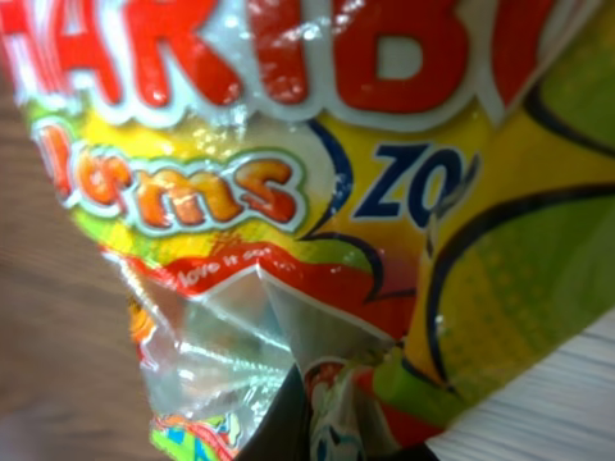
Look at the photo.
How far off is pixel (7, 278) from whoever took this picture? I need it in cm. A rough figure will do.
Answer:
about 20 cm
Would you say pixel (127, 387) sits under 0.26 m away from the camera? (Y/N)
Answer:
Y
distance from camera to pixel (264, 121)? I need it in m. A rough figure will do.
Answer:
about 0.10 m
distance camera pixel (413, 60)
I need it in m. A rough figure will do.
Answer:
about 0.08 m
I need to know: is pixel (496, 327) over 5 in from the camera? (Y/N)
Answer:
N
